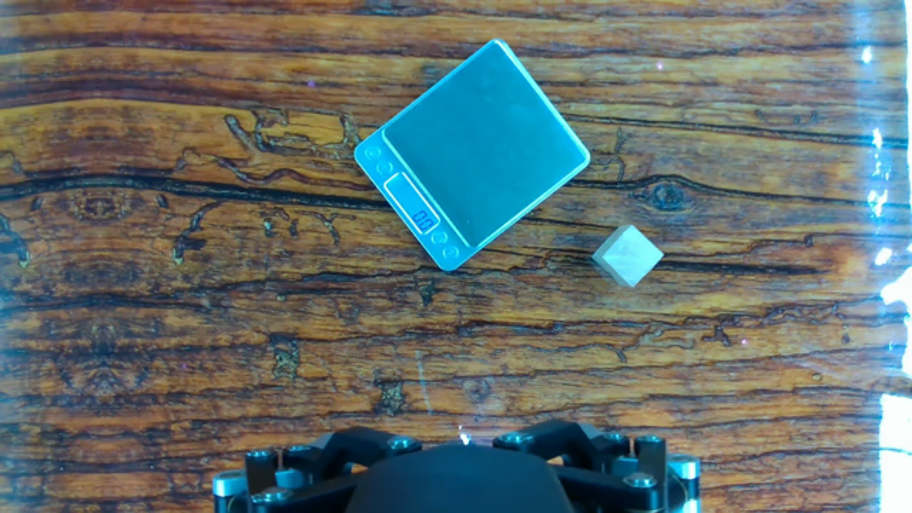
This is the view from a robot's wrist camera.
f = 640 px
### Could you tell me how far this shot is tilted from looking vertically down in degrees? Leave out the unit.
1

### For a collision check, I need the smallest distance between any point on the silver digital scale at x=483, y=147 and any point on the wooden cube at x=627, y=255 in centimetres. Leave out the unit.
4.5

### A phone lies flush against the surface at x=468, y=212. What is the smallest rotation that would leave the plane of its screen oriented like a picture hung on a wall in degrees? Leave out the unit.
89

